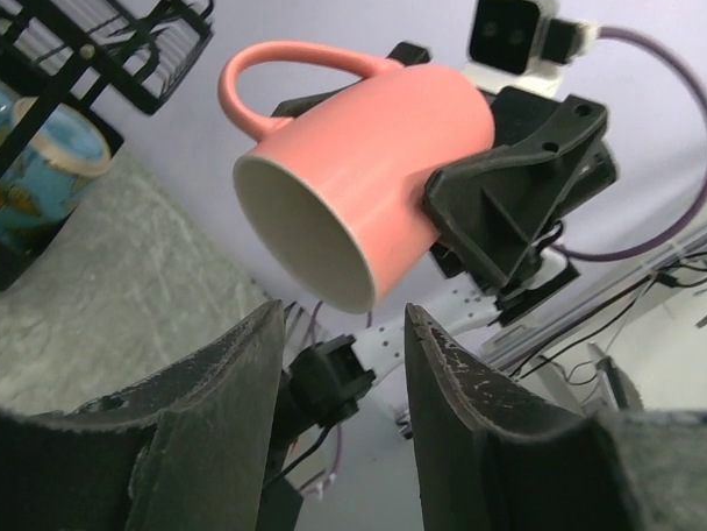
tool tip to the blue mug at (65, 157): 357 mm
